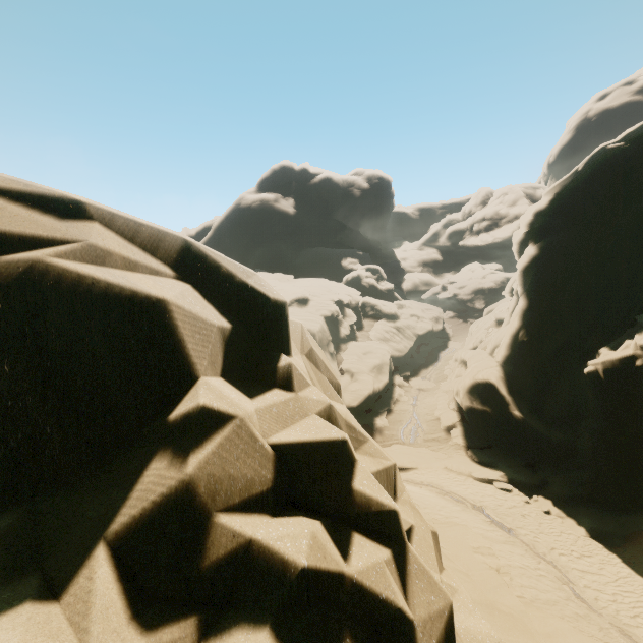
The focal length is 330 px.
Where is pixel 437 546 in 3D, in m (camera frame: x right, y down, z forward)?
(1.15, 2.23, 3.22)

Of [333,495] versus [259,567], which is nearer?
[259,567]

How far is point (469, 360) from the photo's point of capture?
28.5 m

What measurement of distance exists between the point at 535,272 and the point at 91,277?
25058mm

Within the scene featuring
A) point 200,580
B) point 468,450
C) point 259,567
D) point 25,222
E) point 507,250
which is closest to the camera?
point 200,580

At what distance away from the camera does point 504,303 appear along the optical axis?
128 ft

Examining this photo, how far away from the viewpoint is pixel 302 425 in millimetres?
2321

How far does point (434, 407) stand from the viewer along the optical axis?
30528 millimetres

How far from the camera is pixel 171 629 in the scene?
1.29 metres

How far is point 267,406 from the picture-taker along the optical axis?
88.6 inches

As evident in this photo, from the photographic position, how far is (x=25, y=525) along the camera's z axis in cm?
138

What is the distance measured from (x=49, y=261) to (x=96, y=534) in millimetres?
1323

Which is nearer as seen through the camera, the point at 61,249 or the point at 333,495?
the point at 61,249

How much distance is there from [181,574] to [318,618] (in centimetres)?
76

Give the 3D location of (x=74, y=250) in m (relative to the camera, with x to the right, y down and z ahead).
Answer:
(-1.37, -0.39, 1.80)

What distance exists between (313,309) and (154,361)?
3377 centimetres

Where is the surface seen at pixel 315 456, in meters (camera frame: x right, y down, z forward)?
(-0.04, 0.91, 2.20)

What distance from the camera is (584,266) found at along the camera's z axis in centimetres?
1956

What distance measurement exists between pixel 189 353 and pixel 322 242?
73.4 metres

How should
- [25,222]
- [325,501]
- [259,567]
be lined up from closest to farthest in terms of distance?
[259,567] < [25,222] < [325,501]

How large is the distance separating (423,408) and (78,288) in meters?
32.3

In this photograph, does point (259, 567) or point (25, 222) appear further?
point (25, 222)

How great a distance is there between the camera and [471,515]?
16.9 metres
